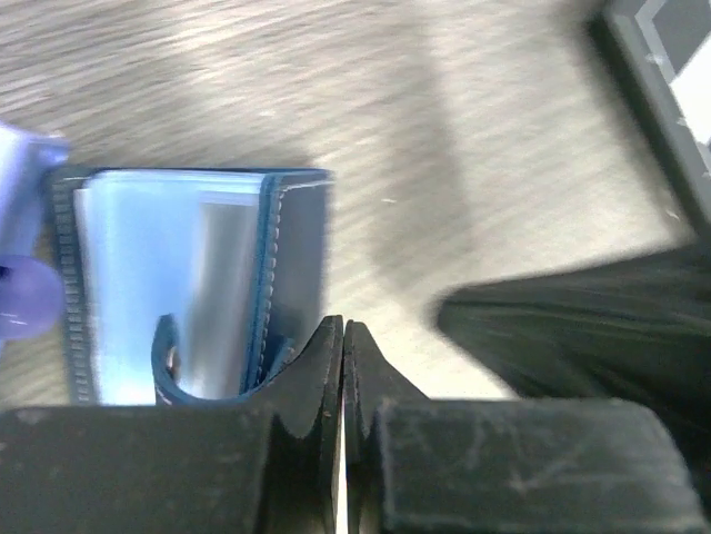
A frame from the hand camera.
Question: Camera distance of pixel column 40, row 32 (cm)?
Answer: Its depth is about 12.6 cm.

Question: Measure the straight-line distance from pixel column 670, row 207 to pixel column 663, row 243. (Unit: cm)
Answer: roughly 1.9 cm

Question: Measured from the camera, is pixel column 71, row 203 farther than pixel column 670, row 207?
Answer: No.

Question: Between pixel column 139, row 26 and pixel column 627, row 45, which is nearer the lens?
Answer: Pixel column 139, row 26, I think.

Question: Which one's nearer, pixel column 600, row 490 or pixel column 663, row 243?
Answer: Pretty sure it's pixel column 600, row 490.

